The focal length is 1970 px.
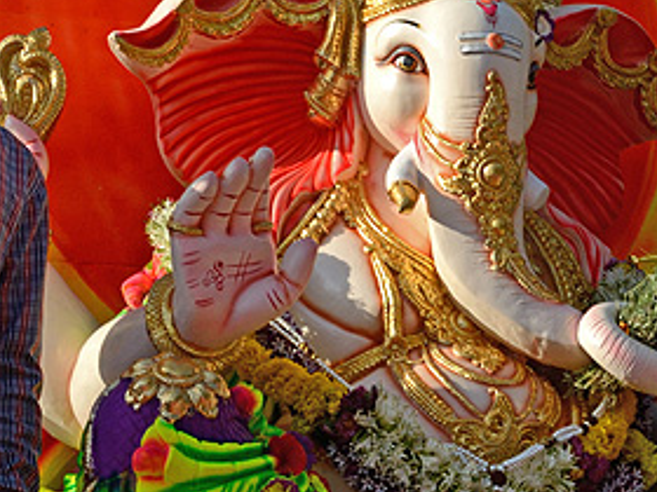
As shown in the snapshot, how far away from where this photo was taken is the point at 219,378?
355 centimetres

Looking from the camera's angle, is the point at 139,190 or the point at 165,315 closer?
the point at 165,315

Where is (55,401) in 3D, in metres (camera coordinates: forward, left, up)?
(4.02, 0.55, -0.31)

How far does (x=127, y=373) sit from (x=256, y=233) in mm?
350

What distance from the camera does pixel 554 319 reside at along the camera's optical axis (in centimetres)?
388

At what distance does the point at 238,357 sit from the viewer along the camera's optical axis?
3710 mm

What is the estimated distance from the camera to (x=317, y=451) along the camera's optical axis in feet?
12.3

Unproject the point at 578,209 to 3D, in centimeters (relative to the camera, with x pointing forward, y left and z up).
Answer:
(460, -59, 9)

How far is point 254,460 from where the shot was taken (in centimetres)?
349

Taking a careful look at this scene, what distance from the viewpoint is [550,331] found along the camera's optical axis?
3861 mm

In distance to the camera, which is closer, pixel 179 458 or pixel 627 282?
pixel 179 458

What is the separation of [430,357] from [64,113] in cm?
102

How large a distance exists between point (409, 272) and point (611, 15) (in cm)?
91

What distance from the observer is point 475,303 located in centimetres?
388

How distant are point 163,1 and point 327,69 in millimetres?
411

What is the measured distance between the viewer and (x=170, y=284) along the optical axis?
364 cm

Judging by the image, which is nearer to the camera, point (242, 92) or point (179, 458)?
point (179, 458)

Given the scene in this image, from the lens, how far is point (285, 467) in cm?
356

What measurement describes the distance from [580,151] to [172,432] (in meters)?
1.55

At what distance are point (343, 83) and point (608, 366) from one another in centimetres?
86

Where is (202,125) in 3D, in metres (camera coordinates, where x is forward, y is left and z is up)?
(4.27, 0.27, 0.26)
